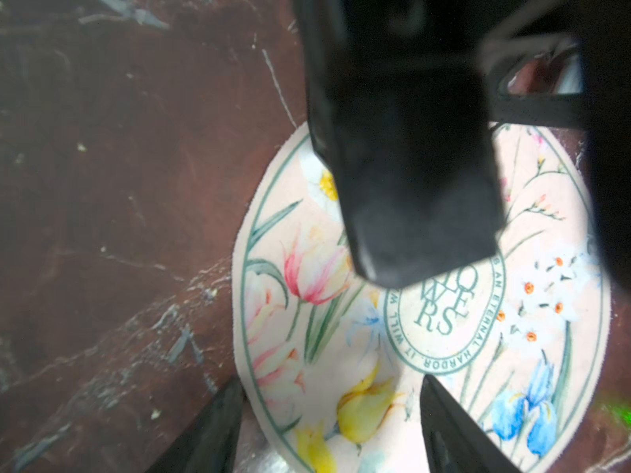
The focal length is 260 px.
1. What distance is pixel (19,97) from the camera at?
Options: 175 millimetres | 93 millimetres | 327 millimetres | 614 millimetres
93 millimetres
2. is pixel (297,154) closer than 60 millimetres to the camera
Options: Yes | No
No
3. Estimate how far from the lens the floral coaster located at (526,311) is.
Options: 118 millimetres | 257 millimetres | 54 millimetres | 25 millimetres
118 millimetres
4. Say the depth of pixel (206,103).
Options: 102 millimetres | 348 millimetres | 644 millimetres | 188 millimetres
102 millimetres
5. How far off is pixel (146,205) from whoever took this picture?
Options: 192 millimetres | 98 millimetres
98 millimetres
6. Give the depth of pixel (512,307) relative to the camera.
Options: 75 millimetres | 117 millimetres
117 millimetres
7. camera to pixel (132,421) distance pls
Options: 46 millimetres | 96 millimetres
96 millimetres
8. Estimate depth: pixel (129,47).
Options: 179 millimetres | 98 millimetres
98 millimetres
